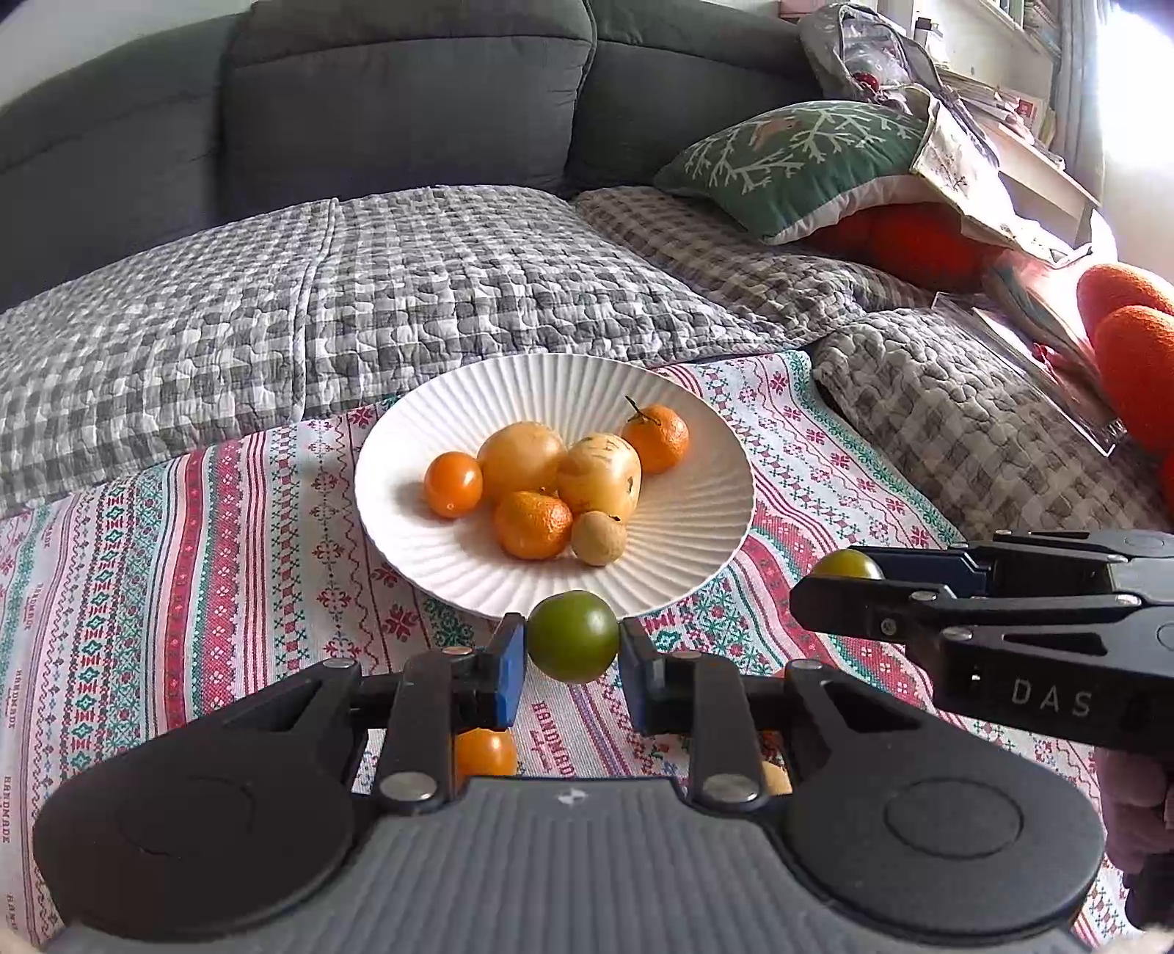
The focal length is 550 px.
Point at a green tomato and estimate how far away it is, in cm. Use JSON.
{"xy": [572, 638], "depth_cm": 14.3}
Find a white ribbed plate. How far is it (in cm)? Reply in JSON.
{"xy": [684, 530], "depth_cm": 28.0}
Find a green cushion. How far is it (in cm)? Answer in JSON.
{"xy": [792, 161], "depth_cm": 47.3}
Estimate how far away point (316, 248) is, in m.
0.502
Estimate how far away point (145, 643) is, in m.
0.221
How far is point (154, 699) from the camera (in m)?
0.201
